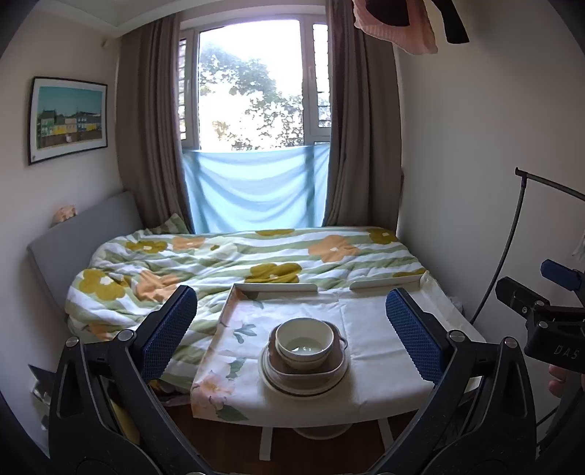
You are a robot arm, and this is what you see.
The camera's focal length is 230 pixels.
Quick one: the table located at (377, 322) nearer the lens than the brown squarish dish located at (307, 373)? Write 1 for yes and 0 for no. 0
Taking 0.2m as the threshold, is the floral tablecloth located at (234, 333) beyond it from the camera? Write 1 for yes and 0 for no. 1
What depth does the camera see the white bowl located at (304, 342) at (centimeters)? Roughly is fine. About 45cm
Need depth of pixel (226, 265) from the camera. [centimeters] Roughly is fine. About 118cm
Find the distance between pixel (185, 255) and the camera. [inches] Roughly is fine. About 47in
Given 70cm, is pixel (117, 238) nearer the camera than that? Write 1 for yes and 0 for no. 0
